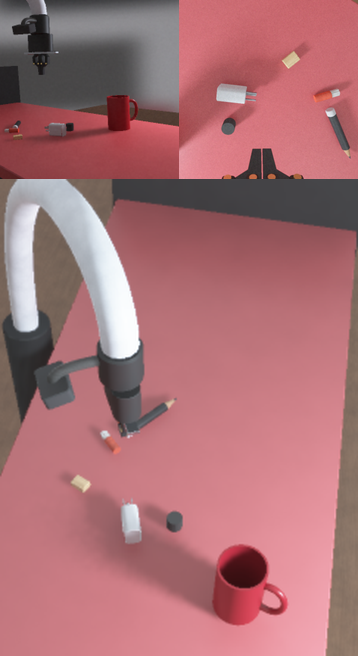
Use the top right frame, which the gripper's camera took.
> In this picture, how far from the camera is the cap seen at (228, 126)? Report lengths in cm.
29.8 centimetres
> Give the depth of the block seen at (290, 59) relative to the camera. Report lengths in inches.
11.4 inches
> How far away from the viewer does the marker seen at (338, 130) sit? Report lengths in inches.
12.9 inches
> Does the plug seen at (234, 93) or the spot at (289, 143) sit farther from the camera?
the spot at (289, 143)
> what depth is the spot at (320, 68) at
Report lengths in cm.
31.0 centimetres
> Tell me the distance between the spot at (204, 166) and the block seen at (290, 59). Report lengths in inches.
11.0 inches
